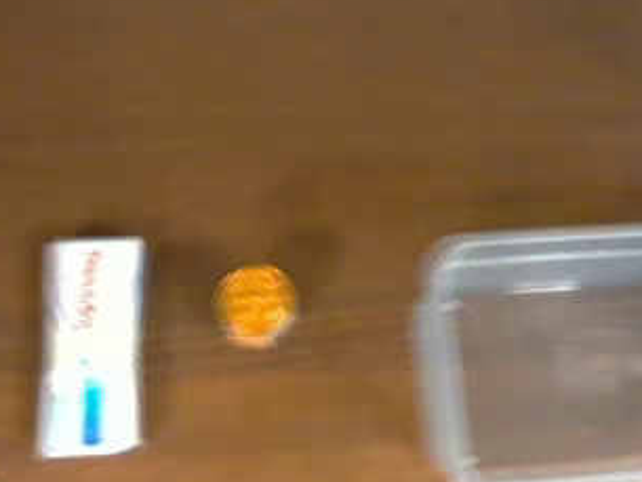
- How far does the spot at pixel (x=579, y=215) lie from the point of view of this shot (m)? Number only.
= 0.466
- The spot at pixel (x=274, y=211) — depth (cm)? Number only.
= 45.1
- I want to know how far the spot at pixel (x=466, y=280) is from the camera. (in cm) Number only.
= 40.6
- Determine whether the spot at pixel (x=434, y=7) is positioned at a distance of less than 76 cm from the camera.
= Yep.
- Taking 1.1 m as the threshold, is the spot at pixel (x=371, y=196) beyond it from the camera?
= Nope.
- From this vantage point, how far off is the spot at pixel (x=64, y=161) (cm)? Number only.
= 45.1
